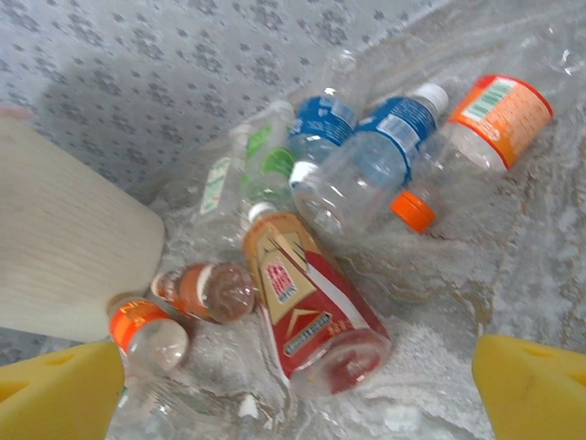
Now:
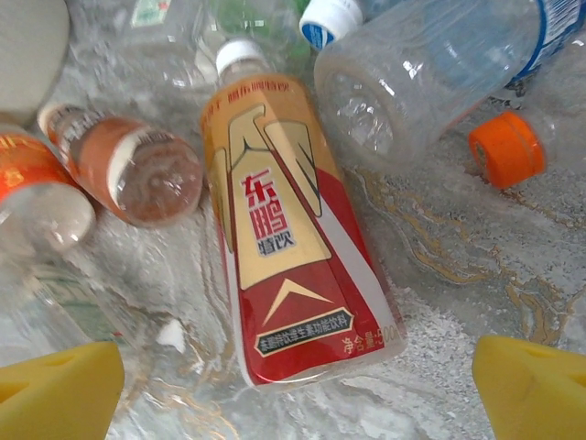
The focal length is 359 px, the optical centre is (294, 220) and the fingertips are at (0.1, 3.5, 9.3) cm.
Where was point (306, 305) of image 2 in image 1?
[306, 318]
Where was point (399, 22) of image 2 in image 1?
[324, 167]
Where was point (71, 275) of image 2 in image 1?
[176, 389]
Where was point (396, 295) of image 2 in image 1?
[387, 323]
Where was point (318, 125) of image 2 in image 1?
[307, 232]
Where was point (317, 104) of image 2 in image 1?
[307, 222]
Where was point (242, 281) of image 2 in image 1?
[273, 321]
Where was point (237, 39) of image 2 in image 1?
[257, 203]
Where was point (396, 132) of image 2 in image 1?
[340, 220]
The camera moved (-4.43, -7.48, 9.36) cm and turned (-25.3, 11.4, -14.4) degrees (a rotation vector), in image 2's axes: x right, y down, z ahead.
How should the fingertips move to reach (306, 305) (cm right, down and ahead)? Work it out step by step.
In image 1: (306, 318)
Lens distortion: small
Corrected for the turn = (306, 318) rotated by (25.3, -11.4, 14.4) degrees = (229, 149)
Disparity in y = 149 - 305 = -156 px
Pixels from centre = 149 - 220 = -71 px
Depth = (focal length * move down - pixels from centre * move ahead) / disparity = (359 * (-7.48) - (-71) * 9.36) / (-156) = (-2685.32 - (-664.56)) / (-156) = -2020.76 / (-156) = 13.0 cm
Right of the camera = (x - centre x) * depth / focal length = (306 - 294) * 13.0 / 359 = 0.4 cm
Down from the camera = (y - centre y) * depth / focal length = (305 - 220) * 13.0 / 359 = 3.1 cm
From the fingertips = (right, down, depth) - fingertips = (0.4, 3.1, 13.0) - (0.1, 3.5, 9.3) = (0.3, -0.4, 3.7) cm
If I closed now, would that point be between the fingertips? no
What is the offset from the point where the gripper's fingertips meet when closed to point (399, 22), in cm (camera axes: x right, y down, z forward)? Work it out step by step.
In image 1: (324, 167)
Lens distortion: small
Corrected for the turn = (324, 167) rotated by (25.3, -11.4, 14.4) degrees = (288, -16)
Disparity in x = 288 - 399 = -111 px
Pixels from centre = 288 - 294 = -6 px
Depth = (focal length * move right - pixels from centre * move ahead) / disparity = (359 * (-4.43) - (-6) * 9.36) / (-111) = (-1590.37 - (-56.16)) / (-111) = -1534.21 / (-111) = 13.8 cm
Right of the camera = (x - centre x) * depth / focal length = (399 - 294) * 13.8 / 359 = 4.0 cm
Down from the camera = (y - centre y) * depth / focal length = (22 - 220) * 13.8 / 359 = -7.6 cm
From the fingertips = (right, down, depth) - fingertips = (4.0, -7.6, 13.8) - (0.1, 3.5, 9.3) = (3.9, -11.1, 4.5) cm
If I closed now, would that point be between the fingertips? no
